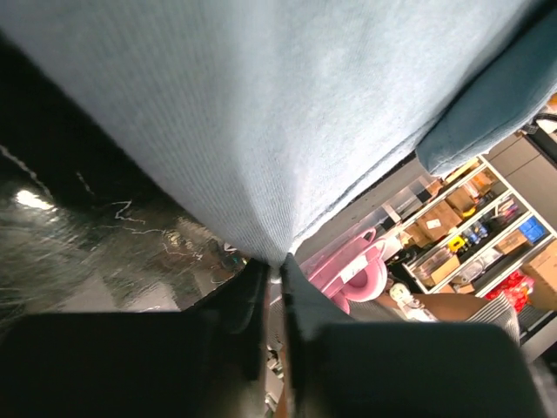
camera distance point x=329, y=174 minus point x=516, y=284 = -132 inches
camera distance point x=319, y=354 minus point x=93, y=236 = -1 inch
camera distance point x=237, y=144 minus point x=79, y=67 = 1 inch
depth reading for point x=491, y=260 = 139 inches
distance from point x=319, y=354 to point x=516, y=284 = 169 inches
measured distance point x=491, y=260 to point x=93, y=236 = 164 inches
